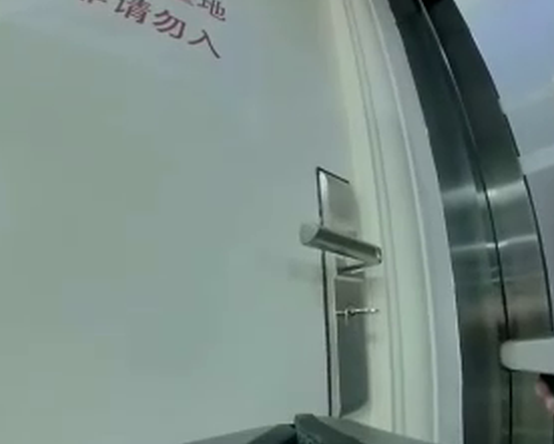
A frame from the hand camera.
Tell me the distance from the viewpoint to the surface at column 83, row 161. Use inches. Leave out the unit.
9.1

Would you say the surface at column 229, row 328 or the surface at column 271, row 175 is farther from the camera?
surface at column 271, row 175

depth check: the surface at column 83, row 340 vs the surface at column 273, row 179, which is farther
surface at column 273, row 179

How far from the camera would you say the surface at column 386, row 63 is (inches)? Leave out the unit.
24.4

Is distance camera to the surface at column 169, row 205 smaller than 5 inches?
no

Between the surface at column 386, row 63 and the surface at column 273, row 179, how far is it (inches)? Leave out the unit.
18.2

How far is the surface at column 83, row 161 to the surface at column 229, row 328 (inches)? Leave out the unit.
7.7

